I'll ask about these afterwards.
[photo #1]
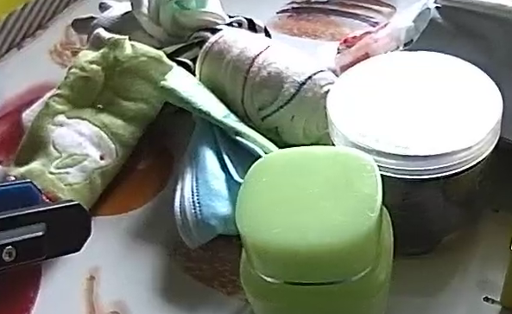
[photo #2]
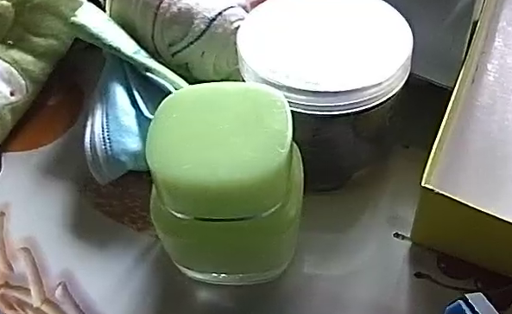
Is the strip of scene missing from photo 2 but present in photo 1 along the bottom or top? top
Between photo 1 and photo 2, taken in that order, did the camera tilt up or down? down
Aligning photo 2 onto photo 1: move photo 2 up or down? down
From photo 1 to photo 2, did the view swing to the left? no
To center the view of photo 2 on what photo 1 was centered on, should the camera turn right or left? left
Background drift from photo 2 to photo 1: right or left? right
